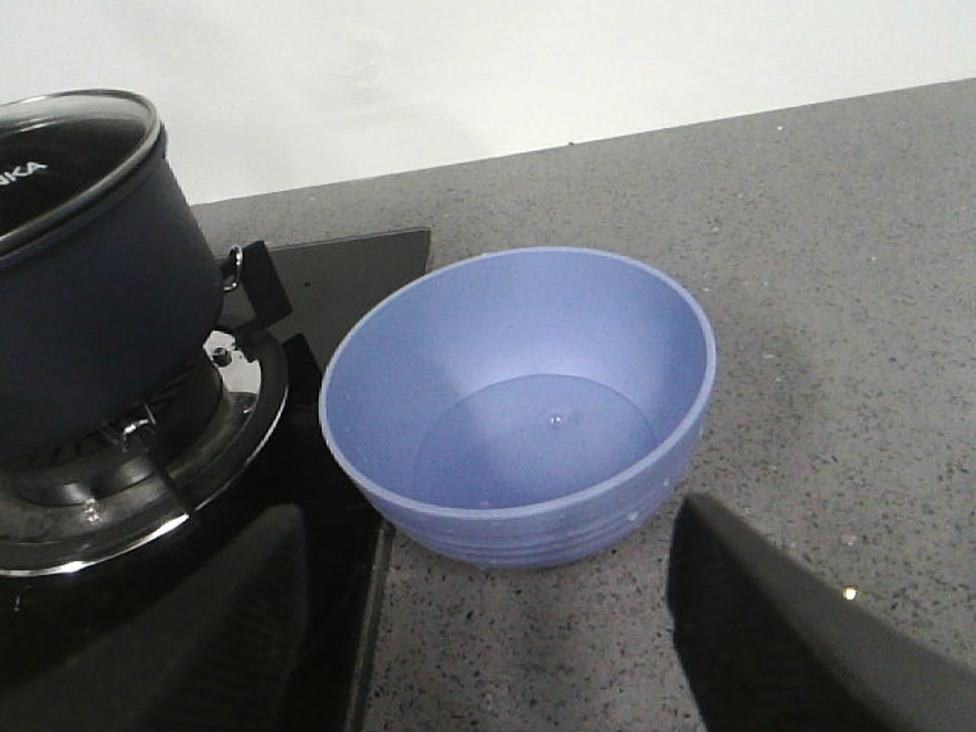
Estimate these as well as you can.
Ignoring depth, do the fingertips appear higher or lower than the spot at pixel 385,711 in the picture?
Higher
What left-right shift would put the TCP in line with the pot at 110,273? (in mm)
Left by 141 mm
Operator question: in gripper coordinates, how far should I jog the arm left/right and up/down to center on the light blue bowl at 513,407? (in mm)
Right by 11 mm / down by 77 mm
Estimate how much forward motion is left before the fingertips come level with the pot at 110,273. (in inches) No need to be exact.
Approximately 7 in
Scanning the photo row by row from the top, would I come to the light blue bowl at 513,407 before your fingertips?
Yes
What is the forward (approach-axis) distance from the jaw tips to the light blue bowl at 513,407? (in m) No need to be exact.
Approximately 0.22 m
